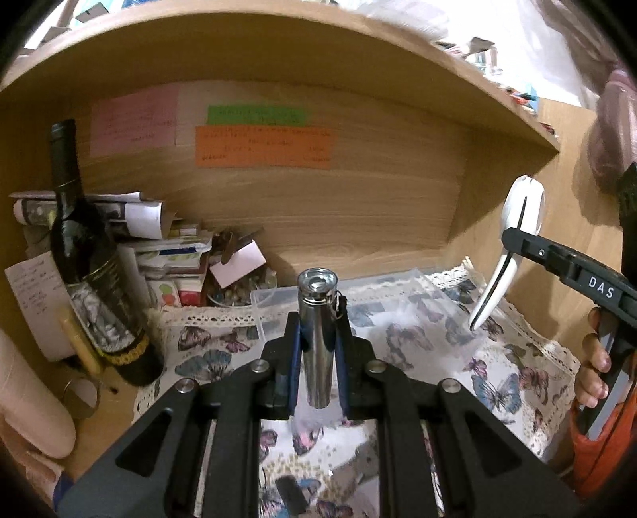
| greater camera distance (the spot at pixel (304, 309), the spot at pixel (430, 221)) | The spot at pixel (430, 221). |
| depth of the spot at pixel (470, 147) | 41.5 cm. |
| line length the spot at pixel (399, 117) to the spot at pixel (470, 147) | 20.4 cm. |
